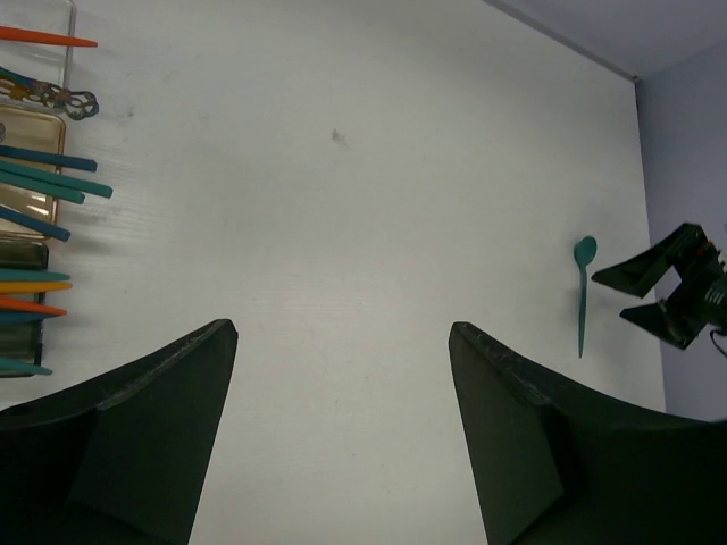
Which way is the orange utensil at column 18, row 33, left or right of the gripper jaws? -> Left for the orange utensil at column 18, row 33.
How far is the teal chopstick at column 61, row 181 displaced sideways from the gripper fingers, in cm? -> Maybe 17.3 cm to the left.
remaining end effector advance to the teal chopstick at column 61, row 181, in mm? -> Close to 129 mm.
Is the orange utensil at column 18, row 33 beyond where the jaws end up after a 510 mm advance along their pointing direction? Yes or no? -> No
